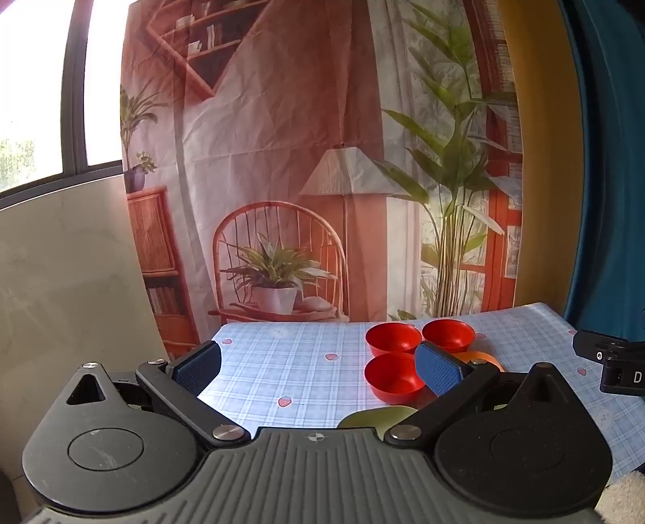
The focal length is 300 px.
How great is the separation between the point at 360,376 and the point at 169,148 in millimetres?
950

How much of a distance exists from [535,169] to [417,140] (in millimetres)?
365

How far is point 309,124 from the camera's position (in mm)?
776

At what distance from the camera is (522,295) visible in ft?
2.548

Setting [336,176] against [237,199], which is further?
[237,199]

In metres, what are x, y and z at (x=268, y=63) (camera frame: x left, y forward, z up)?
(0.149, 0.745, 0.617)

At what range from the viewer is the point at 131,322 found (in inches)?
47.08

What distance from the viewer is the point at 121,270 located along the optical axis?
3.721 feet

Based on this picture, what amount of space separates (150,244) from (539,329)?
52.74 inches

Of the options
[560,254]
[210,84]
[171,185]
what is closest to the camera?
[560,254]

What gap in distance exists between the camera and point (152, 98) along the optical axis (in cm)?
87.1

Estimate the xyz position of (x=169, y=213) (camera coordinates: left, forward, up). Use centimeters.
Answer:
(54.2, 99.5, 20.5)

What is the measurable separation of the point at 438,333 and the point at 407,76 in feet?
2.178

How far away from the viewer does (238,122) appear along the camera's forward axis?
83.2 centimetres

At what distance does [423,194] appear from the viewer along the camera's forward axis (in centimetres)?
76.2

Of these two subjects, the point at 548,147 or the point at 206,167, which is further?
the point at 206,167

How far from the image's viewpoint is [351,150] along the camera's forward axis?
0.769 metres

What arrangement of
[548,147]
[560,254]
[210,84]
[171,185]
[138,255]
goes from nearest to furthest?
1. [548,147]
2. [560,254]
3. [210,84]
4. [171,185]
5. [138,255]

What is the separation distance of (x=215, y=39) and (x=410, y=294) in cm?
105.5

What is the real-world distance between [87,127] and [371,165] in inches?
54.50

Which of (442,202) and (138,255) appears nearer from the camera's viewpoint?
(442,202)

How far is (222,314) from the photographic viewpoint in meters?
1.071

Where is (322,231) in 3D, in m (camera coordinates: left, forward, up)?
(-0.012, 0.867, 0.109)
